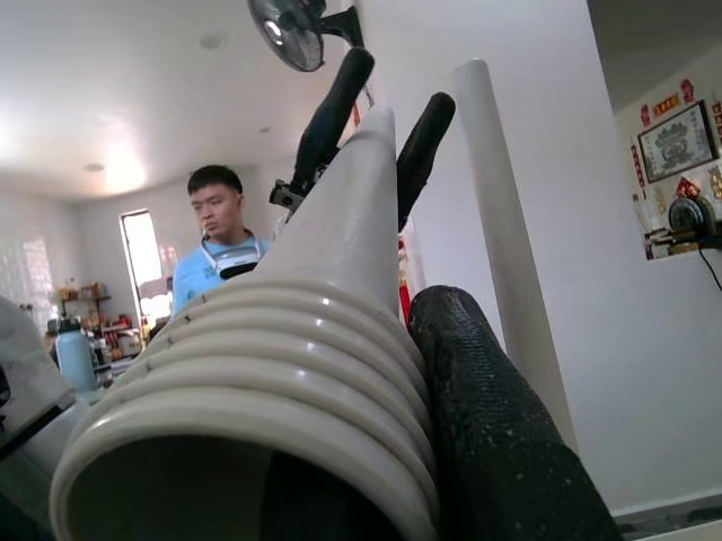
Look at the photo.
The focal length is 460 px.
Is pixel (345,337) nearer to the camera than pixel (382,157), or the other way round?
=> Pixel (345,337) is in front.
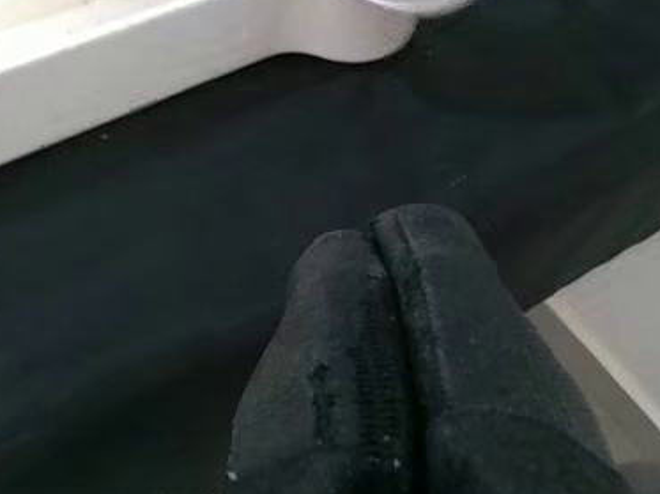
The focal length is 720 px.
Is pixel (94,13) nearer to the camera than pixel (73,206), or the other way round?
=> Pixel (73,206) is in front.
